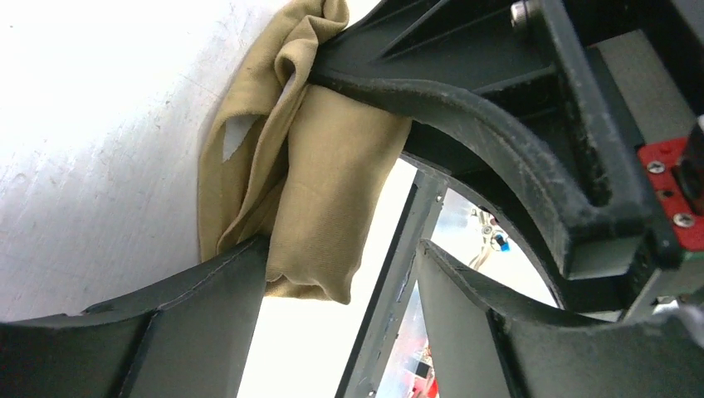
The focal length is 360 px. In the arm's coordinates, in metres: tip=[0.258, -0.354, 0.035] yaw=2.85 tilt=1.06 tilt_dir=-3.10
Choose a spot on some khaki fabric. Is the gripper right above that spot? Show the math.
Khaki fabric: at (294, 188)
Going straight down, the gripper lands at: (281, 221)
Gap right in the picture ≈ -0.023 m, ignoring height (the point only appears right of the landing spot because of the viewpoint)
Gap up in the picture ≈ 0.040 m
Picture right, in the arm's axes = (cos(yaw), sin(yaw)) = (cos(2.85), sin(2.85)) = (-0.958, 0.287)
Picture up, in the arm's axes = (-sin(yaw), cos(yaw)) = (-0.287, -0.958)
Move = gap right · picture right + gap up · picture up = -0.023 · (-0.958, 0.287) + 0.040 · (-0.287, -0.958) = (0.011, -0.045) m
New position = tip + move = (0.258, -0.354) + (0.011, -0.045) = (0.269, -0.399) m
Distance to move = √(0.011² + (-0.045)²) = 0.046 m
Lined up (within 0.02 m)? 0.046 ≥ 0.02, so no
